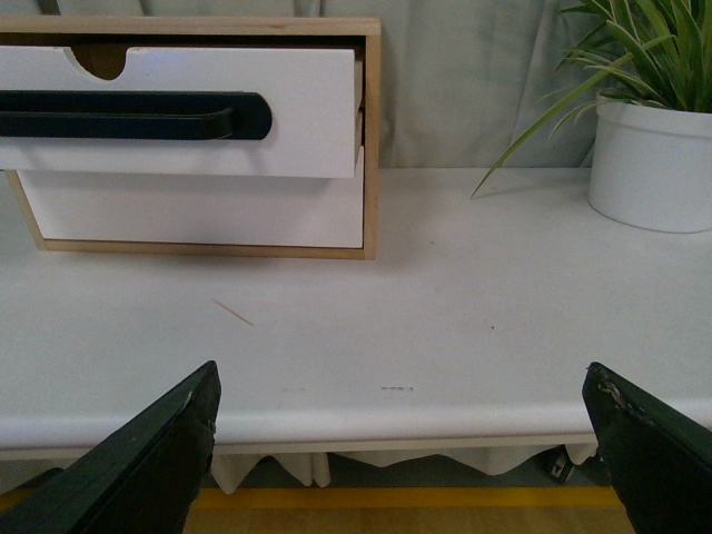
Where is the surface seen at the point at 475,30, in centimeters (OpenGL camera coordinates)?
(15.5, 31.5, -57.3)

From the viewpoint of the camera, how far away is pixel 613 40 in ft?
1.755

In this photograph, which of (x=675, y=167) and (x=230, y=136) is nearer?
(x=230, y=136)

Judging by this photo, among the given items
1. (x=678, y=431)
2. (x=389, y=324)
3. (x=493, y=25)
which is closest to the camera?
(x=678, y=431)

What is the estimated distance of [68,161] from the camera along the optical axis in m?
0.306

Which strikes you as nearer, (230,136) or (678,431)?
(678,431)

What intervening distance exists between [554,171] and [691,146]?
23.6cm

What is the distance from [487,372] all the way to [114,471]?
276 mm

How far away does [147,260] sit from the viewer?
0.437m

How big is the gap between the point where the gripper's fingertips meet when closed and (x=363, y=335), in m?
0.243

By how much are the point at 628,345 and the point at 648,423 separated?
0.296 metres

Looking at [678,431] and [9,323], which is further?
[9,323]

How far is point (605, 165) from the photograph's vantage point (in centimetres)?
51.4

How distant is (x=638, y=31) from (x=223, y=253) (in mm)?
496

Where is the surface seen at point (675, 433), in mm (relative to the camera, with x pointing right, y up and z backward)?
(55, -28, -75)

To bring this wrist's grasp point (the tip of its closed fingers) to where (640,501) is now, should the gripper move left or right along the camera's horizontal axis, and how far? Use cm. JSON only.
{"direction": "right", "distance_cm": 4.6}

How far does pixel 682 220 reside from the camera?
48.1cm

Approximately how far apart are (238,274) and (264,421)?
0.176 metres

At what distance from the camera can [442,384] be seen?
0.974ft

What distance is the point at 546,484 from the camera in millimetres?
1009

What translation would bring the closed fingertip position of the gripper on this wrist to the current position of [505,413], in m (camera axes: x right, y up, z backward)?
(0.086, -0.066, -0.178)

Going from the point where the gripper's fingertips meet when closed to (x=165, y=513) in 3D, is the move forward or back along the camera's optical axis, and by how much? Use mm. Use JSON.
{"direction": "back", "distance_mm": 23}

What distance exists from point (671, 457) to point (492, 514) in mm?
1037

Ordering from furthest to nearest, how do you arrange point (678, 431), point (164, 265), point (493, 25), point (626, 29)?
1. point (493, 25)
2. point (626, 29)
3. point (164, 265)
4. point (678, 431)

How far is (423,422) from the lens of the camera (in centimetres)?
27.5

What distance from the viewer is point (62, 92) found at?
28.0 cm

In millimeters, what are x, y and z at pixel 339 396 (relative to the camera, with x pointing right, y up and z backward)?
(-11, -81, -288)
